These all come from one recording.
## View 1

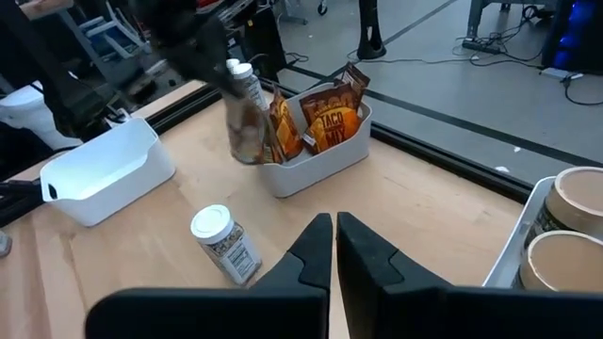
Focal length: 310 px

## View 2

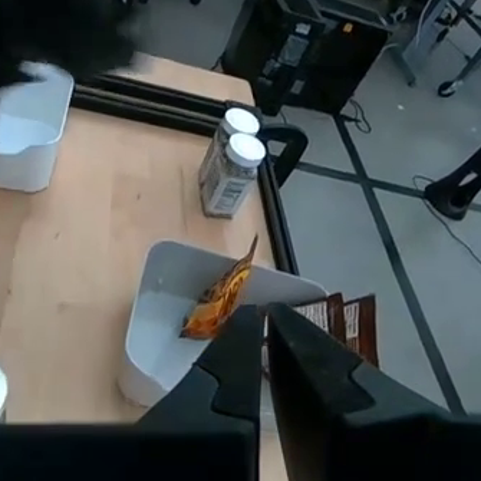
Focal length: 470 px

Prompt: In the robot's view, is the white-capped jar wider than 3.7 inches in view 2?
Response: No.

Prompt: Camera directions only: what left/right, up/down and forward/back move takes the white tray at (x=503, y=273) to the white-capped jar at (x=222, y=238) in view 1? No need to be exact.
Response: 10 inches left, then 1 inch up, then 3 inches forward.

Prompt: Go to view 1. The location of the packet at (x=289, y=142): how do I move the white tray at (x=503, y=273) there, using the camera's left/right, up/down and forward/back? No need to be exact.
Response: 8 inches left, then 5 inches up, then 10 inches forward.

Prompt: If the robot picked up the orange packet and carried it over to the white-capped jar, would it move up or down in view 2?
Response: Up.

